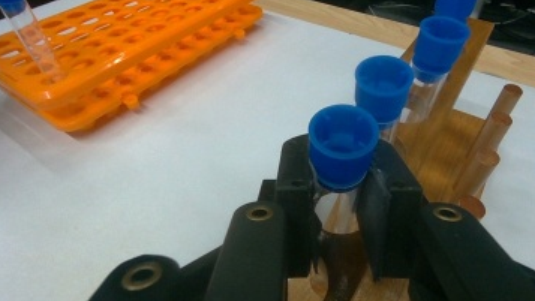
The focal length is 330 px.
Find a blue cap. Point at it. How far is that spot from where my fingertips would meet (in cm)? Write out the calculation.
Where the fingertips would meet: pixel (327, 165), depth ≈ 11.2 cm
Blue cap: pixel (343, 126), depth ≈ 8.1 cm
Ahead = object depth − fingertip depth = 8.1 − 11.2 = -3.1 cm
Right of the fingertips ≈ 0.2 cm
Down from the fingertips ≈ -1.1 cm
Total distance = √(ahead² + right² + down²) = √((-3.1)² + 0.2² + (-1.1)²) = 3.3 cm
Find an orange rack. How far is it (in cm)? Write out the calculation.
Position in the image: (126, 38)
Edges: (11, 94), (251, 4)
Apparent size = √((251 − 11)² + (94 − 4)²) = 256 px
True size ≈ 23.0 cm
Distance from the camera = focal length × true size / apparent size = 330 × 23.0 / 256 = 29.6 cm
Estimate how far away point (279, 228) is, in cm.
6.5
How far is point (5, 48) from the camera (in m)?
0.265
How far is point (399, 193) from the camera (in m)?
0.073
